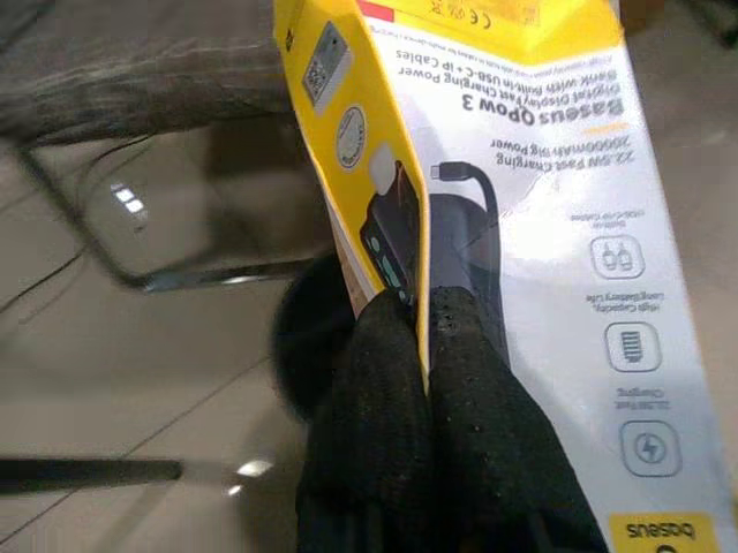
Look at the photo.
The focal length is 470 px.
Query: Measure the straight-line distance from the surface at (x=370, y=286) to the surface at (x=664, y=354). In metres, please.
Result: 0.071
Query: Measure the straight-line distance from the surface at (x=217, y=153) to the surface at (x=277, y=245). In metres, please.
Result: 0.230
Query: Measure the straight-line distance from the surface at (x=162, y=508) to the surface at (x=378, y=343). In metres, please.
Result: 0.715
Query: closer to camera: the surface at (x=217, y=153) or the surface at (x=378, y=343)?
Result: surface at (x=378, y=343)
